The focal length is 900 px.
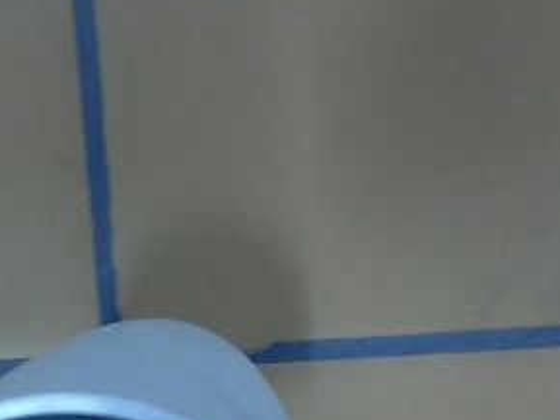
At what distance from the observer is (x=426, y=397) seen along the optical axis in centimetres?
39.9

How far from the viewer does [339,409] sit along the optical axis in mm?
399

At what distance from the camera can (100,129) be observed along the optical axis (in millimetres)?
390

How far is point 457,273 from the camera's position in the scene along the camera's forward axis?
0.40m

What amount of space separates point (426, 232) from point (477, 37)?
0.09 m

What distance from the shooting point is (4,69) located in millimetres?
388

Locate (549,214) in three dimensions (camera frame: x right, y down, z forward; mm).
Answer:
(116, 2, 394)

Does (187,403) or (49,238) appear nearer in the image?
(187,403)

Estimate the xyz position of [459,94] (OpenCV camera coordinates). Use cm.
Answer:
(7.6, -4.9, 39.0)

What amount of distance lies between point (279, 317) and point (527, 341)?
4.31 inches

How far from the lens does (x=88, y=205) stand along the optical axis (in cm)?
39.3

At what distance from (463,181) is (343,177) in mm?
52

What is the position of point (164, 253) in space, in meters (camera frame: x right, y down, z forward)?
(-0.051, 0.019, 0.394)

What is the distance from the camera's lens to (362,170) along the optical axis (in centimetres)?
39.2

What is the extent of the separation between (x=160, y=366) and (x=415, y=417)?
0.715 ft

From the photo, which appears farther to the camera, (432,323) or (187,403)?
(432,323)

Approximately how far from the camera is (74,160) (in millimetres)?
391

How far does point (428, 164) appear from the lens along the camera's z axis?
39.2 cm

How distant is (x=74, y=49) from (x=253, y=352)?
15.2cm
